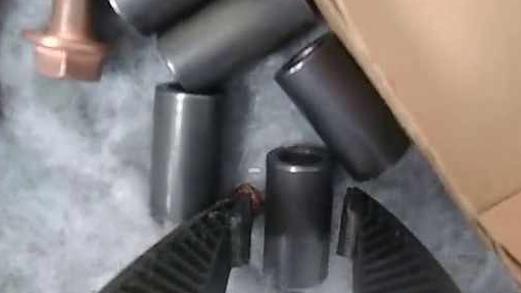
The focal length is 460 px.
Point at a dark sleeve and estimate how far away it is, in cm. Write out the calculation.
Pixel: (298, 214)
Opposite edges: (296, 289), (299, 144)
Apparent size = √((299 − 296)² + (289 − 144)²) = 145 px
Actual size ≈ 3.7 cm
Depth = focal length × actual size ÷ apparent size = 460 × 3.7 ÷ 145 = 11.7 cm
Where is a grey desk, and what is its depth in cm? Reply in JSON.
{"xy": [15, 222], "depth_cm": 12.8}
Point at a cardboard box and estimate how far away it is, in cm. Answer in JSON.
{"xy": [444, 37], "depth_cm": 12.2}
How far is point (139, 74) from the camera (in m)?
0.122
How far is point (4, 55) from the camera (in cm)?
11.7
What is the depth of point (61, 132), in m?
0.123
